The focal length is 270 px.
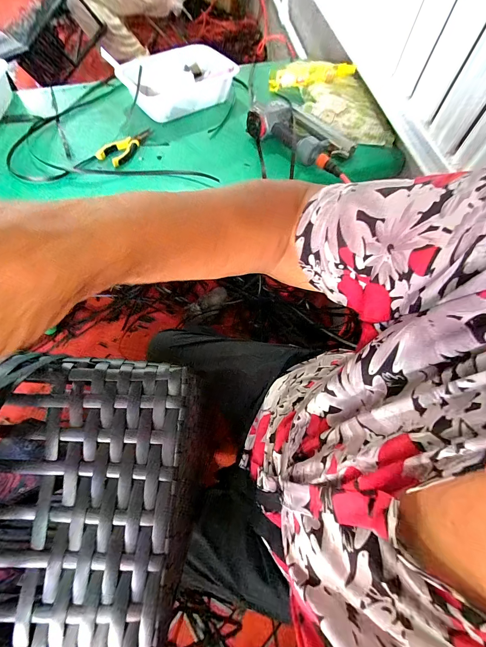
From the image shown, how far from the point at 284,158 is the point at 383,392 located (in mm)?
631

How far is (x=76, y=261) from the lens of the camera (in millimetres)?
98

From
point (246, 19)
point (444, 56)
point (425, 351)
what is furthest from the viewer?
point (246, 19)

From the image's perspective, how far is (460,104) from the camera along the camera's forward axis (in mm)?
479

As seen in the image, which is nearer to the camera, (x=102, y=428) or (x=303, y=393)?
(x=102, y=428)

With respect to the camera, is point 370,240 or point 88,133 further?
point 88,133

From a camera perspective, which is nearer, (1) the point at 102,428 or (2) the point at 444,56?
(1) the point at 102,428

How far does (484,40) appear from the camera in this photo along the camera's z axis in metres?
0.425

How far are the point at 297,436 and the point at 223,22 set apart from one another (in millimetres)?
2321

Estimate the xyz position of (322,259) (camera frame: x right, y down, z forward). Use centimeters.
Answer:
(6.8, -5.4, 23.6)

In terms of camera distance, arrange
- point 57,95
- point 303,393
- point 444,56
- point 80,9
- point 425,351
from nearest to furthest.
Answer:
1. point 425,351
2. point 303,393
3. point 444,56
4. point 57,95
5. point 80,9

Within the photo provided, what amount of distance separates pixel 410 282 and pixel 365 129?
0.684 m

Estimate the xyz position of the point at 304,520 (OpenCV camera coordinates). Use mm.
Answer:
(53, 169, 229)

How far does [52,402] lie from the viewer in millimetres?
192

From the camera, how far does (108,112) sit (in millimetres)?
726

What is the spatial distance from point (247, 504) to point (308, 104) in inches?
35.46

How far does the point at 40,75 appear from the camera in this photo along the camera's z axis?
5.237ft

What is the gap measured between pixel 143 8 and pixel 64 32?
0.609 meters

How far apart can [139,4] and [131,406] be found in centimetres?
235.5

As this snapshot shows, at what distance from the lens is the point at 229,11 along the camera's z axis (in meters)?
2.017

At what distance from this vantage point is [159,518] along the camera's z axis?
0.184m

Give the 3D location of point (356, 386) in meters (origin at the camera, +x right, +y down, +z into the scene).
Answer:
(0.101, 0.056, 0.242)

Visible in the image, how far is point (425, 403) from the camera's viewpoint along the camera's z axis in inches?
6.85
